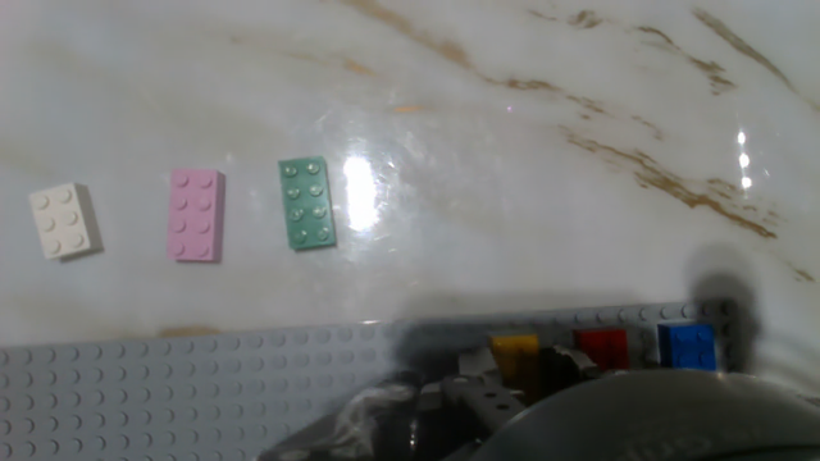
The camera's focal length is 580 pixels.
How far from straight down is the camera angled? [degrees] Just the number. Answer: 4
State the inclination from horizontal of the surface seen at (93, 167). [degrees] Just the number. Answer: 0
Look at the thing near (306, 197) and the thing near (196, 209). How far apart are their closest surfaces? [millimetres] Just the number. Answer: 20
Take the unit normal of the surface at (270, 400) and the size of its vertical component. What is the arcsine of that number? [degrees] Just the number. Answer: 89
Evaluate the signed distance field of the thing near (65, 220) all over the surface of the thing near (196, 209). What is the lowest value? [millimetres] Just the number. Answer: 24
